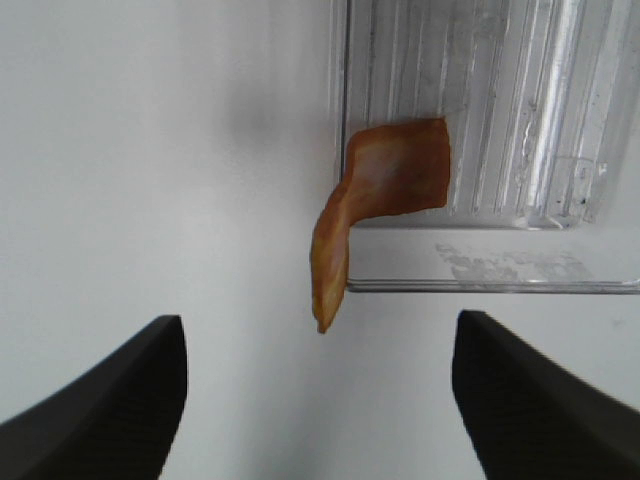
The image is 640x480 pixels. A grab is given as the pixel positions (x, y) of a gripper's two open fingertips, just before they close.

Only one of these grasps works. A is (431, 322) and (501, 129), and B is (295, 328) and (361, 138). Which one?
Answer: B

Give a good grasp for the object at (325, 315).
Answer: [[276, 235], [374, 243]]

